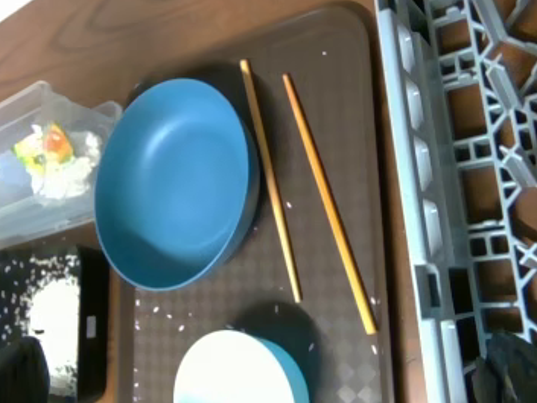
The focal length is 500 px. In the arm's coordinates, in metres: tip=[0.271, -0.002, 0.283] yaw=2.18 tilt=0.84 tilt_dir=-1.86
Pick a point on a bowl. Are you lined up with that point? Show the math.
Bowl: at (177, 183)
Going straight down, the gripper lands at: (501, 318)
Gap right in the picture ≈ -0.299 m
Gap up in the picture ≈ 0.127 m
Picture right, in the arm's axes = (cos(yaw), sin(yaw)) = (cos(2.18), sin(2.18)) = (-0.572, 0.820)
Picture up, in the arm's axes = (-sin(yaw), cos(yaw)) = (-0.820, -0.572)
Move = gap right · picture right + gap up · picture up = -0.299 · (-0.572, 0.820) + 0.127 · (-0.820, -0.572) = (0.067, -0.318) m
New position = tip + move = (0.271, -0.002) + (0.067, -0.318) = (0.338, -0.320) m
Distance to move = √(0.067² + (-0.318)²) = 0.325 m
Lined up (within 0.02 m)? 0.325 ≥ 0.02, so no
